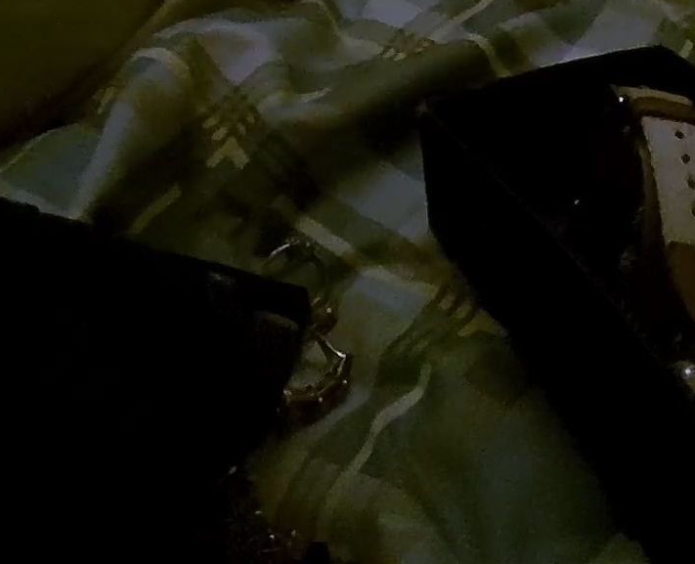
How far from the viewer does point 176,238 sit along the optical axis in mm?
165

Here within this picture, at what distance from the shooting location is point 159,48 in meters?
0.171

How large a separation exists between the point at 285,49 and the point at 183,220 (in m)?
0.068

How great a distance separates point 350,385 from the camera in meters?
0.148

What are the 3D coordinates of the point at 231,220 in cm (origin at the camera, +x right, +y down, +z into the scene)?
(-3.3, -1.8, 17.2)

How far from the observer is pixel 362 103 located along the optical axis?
0.586ft

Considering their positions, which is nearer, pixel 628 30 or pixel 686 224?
pixel 686 224

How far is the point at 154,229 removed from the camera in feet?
0.526

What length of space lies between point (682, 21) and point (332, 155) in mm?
169

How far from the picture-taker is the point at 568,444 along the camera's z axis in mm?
126

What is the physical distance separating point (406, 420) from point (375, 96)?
0.100 m

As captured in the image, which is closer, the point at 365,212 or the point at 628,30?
the point at 365,212

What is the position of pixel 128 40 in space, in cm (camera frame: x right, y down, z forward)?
(-8.4, -10.2, 22.0)

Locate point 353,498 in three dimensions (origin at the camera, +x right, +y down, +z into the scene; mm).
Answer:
(2, 46, 122)

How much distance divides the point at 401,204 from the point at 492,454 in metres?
0.081

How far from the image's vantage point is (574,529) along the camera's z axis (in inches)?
4.43

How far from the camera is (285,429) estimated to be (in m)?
0.140

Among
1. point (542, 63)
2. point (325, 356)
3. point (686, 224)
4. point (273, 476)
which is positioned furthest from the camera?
point (542, 63)

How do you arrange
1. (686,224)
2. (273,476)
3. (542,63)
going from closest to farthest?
(686,224) → (273,476) → (542,63)

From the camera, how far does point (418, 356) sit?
0.148 metres

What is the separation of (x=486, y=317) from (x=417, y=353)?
0.069 feet

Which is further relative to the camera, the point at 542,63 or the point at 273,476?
the point at 542,63
